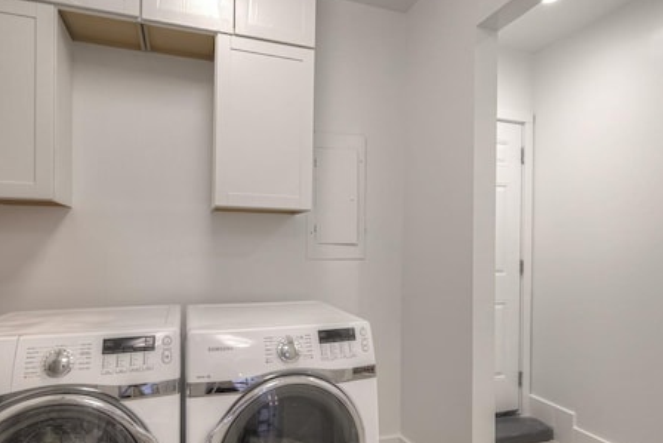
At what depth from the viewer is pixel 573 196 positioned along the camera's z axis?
2602 mm

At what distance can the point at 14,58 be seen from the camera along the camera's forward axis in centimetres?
148

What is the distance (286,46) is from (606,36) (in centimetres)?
201

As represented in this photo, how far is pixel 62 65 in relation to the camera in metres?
1.63

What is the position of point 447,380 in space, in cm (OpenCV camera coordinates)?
(58, 80, 191)

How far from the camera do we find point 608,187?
2.39 m

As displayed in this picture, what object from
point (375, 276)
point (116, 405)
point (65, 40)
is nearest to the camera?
point (116, 405)

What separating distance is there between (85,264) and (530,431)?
111 inches

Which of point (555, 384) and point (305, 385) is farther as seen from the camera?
point (555, 384)

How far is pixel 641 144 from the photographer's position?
2243 mm

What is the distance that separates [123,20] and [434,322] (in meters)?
1.99

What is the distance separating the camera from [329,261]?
2.21 meters

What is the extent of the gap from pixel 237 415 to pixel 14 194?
1196 millimetres

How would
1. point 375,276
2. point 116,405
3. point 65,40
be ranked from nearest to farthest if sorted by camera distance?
point 116,405
point 65,40
point 375,276

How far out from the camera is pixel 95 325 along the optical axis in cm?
128

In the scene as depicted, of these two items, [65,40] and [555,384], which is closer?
[65,40]

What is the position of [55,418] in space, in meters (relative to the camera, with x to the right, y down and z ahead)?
(-0.79, 0.56, 1.05)

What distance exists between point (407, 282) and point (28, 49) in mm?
2065

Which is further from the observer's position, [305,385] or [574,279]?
[574,279]

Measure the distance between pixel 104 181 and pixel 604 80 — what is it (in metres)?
2.89

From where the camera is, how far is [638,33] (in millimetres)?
2303

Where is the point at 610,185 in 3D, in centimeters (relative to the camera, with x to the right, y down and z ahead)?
(166, -20, 238)

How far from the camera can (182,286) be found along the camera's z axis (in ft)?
6.30
